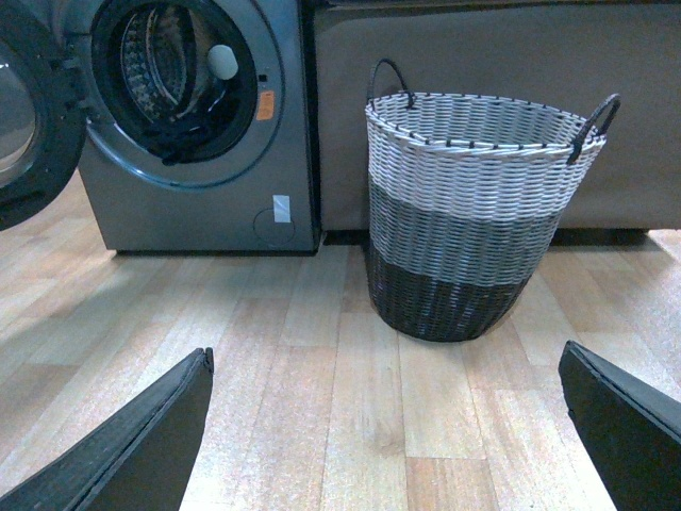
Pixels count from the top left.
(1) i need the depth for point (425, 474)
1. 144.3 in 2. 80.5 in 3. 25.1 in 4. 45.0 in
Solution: 3.
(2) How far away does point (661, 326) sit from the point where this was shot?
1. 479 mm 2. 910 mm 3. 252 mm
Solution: 2.
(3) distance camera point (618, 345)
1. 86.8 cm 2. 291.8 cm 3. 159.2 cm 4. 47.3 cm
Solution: 1.
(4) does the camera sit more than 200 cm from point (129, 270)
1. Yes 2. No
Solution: 2.
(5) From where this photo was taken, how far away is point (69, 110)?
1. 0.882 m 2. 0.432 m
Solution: 1.
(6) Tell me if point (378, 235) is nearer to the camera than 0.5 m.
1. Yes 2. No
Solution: 2.
